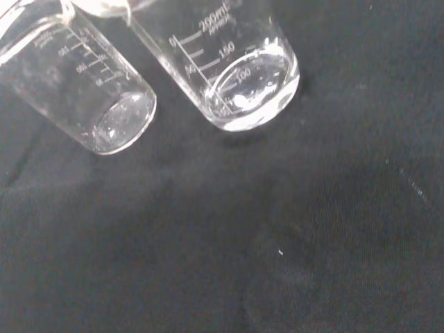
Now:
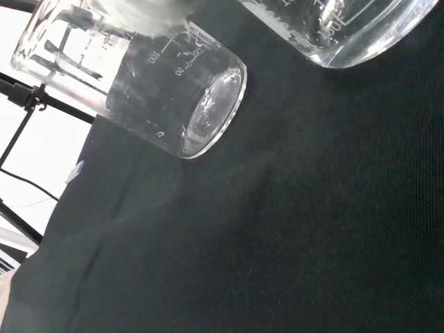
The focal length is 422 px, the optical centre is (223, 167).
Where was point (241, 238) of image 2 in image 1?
[145, 221]
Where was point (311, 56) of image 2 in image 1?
[206, 117]
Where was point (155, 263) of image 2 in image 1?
[66, 229]
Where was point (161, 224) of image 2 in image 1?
[70, 200]
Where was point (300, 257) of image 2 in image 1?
[186, 237]
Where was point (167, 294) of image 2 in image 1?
[79, 252]
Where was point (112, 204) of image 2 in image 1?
[6, 171]
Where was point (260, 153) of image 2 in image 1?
[163, 167]
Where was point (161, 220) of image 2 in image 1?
[71, 197]
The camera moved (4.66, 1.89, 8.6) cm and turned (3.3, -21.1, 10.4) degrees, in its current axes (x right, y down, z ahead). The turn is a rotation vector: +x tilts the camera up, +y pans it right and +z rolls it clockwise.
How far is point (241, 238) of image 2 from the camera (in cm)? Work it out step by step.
In image 1: (145, 221)
Lens distortion: small
Corrected for the turn = (145, 221) rotated by (-3.3, 21.1, -10.4) degrees = (315, 245)
Parallax in x = 315 - 241 = 74 px
Pixels from centre = 315 - 223 = 92 px
Depth = (focal length * move right - pixels from centre * move ahead) / parallax = (422 * 4.66 - 92 * 8.6) / 74 = (1966.52 - 791.2) / 74 = 1175.32 / 74 = 15.9 cm
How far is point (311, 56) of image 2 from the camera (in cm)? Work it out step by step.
In image 1: (206, 117)
Lens distortion: small
Corrected for the turn = (206, 117) rotated by (-3.3, 21.1, -10.4) degrees = (358, 129)
Parallax in y = 129 - 56 = 73 px
Pixels from centre = 129 - 167 = -38 px
Depth = (focal length * move down - pixels from centre * move ahead) / parallax = (422 * 1.89 - (-38) * 8.6) / 73 = (797.58 - (-326.8)) / 73 = 1124.38 / 73 = 15.4 cm
